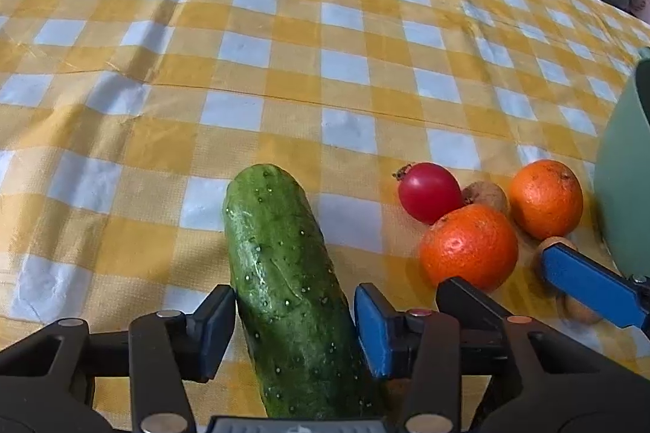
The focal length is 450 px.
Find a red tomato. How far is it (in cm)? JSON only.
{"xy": [428, 191], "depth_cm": 20.2}
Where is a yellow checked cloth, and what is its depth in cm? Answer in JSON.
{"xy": [46, 90], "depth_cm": 22.0}
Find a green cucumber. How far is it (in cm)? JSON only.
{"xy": [301, 336], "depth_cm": 12.9}
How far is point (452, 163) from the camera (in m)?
0.243
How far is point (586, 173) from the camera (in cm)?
26.3
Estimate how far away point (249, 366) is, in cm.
16.3
